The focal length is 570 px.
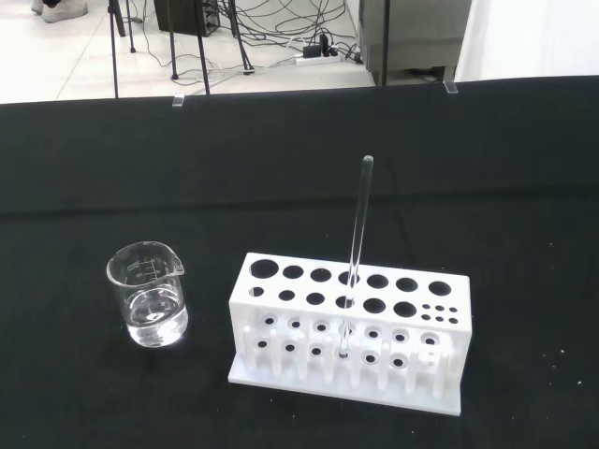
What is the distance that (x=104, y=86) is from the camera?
273.6cm

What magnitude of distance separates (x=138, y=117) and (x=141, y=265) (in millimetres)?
463

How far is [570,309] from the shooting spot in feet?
2.12

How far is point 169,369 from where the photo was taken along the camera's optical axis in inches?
23.52

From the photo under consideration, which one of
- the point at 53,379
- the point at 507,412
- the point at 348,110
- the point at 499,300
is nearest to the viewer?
the point at 507,412

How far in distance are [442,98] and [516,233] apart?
0.37 m

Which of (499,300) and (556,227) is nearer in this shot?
(499,300)

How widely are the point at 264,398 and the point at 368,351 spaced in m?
0.12

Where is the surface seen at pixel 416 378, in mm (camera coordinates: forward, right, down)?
(566, 112, 151)

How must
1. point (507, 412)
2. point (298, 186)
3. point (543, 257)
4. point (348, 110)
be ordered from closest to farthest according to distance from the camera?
point (507, 412), point (543, 257), point (298, 186), point (348, 110)

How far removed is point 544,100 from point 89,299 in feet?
2.66

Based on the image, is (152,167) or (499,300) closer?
(499,300)

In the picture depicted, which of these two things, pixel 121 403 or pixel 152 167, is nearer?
pixel 121 403

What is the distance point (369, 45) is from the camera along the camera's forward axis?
2605mm

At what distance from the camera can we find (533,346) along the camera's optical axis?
60.9cm

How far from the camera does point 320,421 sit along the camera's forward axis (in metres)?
0.55

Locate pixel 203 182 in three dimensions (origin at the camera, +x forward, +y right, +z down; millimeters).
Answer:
(850, -147, -63)

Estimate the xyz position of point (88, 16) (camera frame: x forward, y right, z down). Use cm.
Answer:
(343.2, -127.0, -124.6)

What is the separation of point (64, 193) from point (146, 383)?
0.38 metres

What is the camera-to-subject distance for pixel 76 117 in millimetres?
1005

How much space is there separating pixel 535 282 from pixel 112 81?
2.52 meters

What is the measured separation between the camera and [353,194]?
32.19 inches

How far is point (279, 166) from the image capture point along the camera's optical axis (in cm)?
87.6
